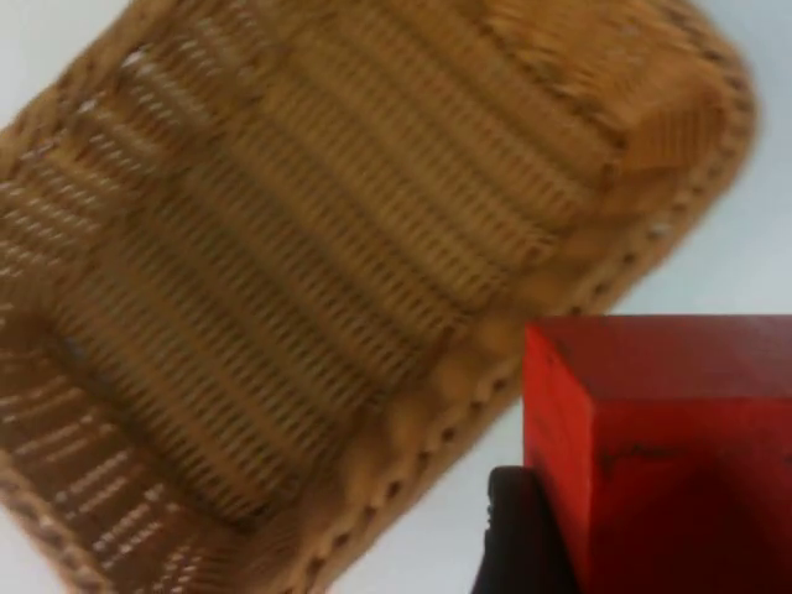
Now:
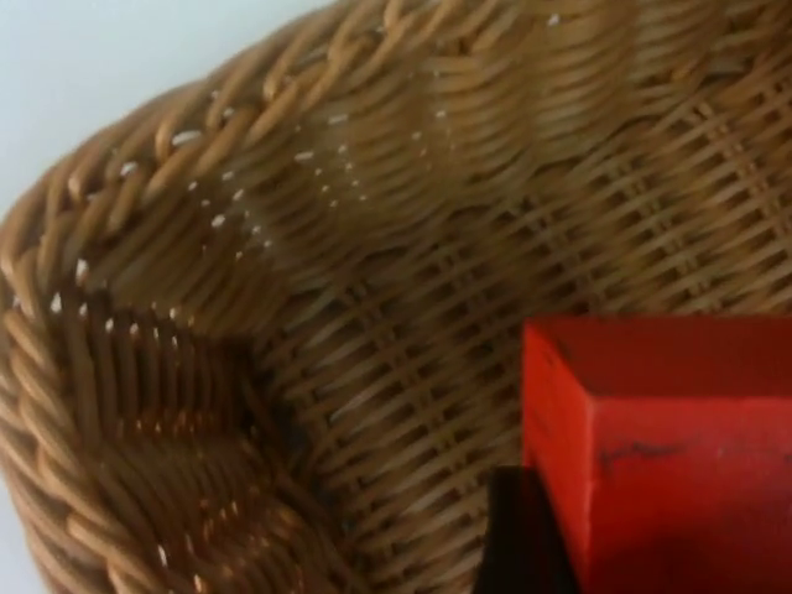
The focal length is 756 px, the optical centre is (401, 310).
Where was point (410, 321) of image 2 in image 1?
[123, 277]
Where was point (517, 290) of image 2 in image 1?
[176, 245]
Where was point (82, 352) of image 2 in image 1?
out of view
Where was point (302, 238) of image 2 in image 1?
[39, 249]
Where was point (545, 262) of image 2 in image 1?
[188, 226]
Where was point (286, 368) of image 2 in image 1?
[64, 318]
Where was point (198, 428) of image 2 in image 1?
[8, 356]
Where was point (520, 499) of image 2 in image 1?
on the gripper
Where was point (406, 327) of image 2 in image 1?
[122, 281]
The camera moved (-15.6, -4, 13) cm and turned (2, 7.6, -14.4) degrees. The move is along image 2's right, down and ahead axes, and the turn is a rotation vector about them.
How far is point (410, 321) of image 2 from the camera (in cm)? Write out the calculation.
Same point in image 1: (123, 277)
Lens distortion: small
Without the rotation = (123, 277) rotated by (-2, -7.6, 14.4) degrees = (20, 217)
Shift in x = 20 − 410 = -390 px
Pixels from centre = 20 − 401 = -381 px
Depth = (focal length × move right − pixels from centre × move ahead) / shift = (756 × (-15.6) − (-381) × 13) / (-390) = (-11793.6 − (-4953)) / (-390) = -6840.6 / (-390) = 17.5 cm
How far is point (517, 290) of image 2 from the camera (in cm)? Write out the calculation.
Same point in image 1: (176, 245)
Lens distortion: small
Without the rotation = (176, 245) rotated by (-2, -7.6, 14.4) degrees = (85, 200)
Shift in x = 85 − 517 = -432 px
Pixels from centre = 85 − 401 = -316 px
Depth = (focal length × move right − pixels from centre × move ahead) / shift = (756 × (-15.6) − (-316) × 13) / (-432) = (-11793.6 − (-4108)) / (-432) = -7685.6 / (-432) = 17.8 cm
